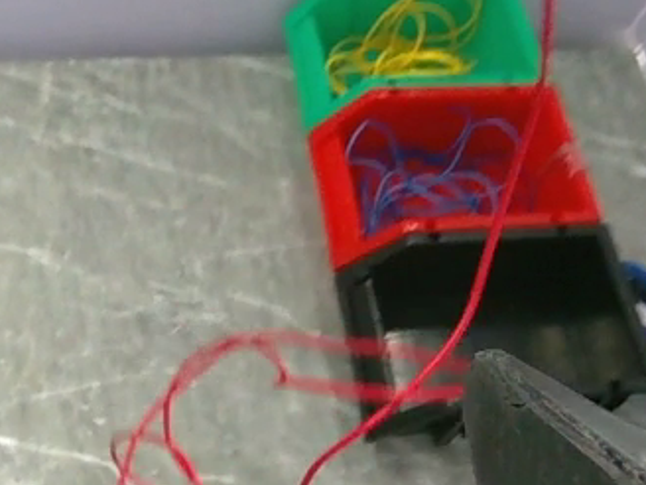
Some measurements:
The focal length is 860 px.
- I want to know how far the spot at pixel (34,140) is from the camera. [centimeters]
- About 64.3 centimeters
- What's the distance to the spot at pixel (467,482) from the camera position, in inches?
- About 22.2 inches
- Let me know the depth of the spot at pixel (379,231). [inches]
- About 24.8 inches
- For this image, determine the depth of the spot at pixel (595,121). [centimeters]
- About 75.3 centimeters
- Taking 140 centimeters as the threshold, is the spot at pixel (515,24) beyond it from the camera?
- No
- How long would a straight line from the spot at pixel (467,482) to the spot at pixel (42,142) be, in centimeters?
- About 39.6 centimeters
